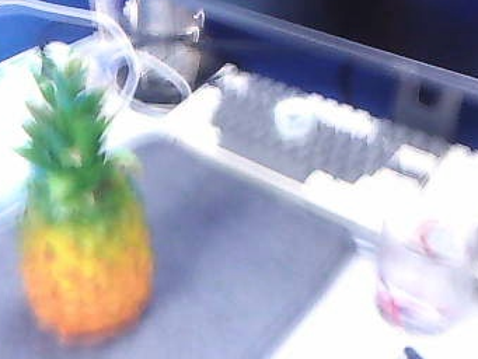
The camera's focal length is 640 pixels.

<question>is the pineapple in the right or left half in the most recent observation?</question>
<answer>Left</answer>
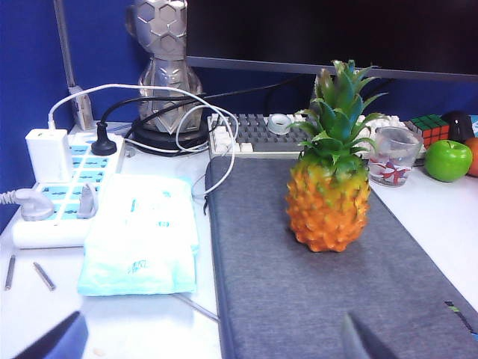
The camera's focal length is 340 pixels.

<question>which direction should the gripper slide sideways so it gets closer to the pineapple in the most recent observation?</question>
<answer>Right</answer>
